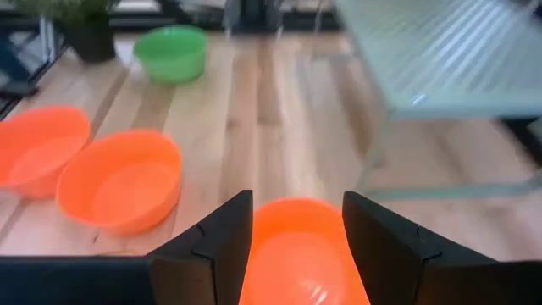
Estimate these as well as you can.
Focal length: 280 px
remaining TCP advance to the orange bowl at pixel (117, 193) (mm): 178
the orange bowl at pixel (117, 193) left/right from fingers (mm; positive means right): -186
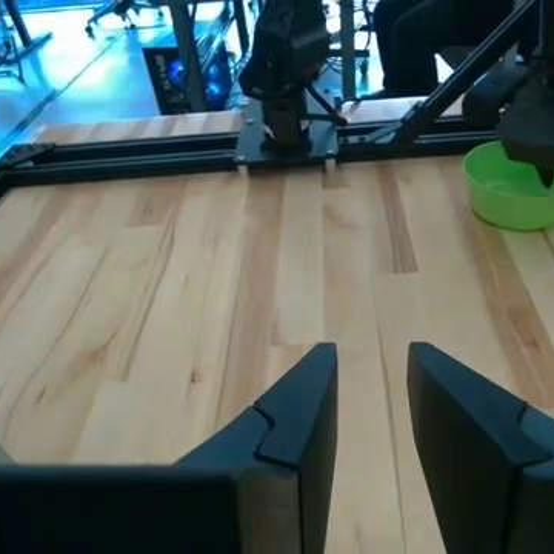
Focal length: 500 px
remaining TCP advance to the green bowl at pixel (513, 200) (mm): 369
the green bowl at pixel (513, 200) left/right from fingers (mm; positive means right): 160
